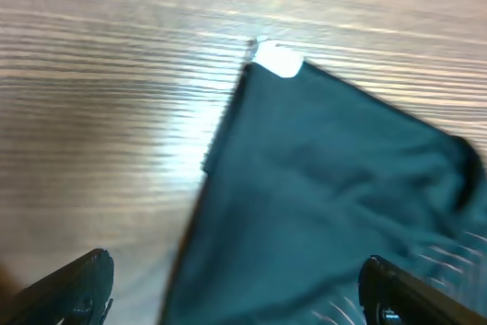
Prompt: Tell me whether the jaws would still fall short of the fabric at 342,183 once pushed 5 centimeters along their axis.
Response: yes

Prompt: Is the fabric at 342,183 on the gripper's right or left side?
Response: right

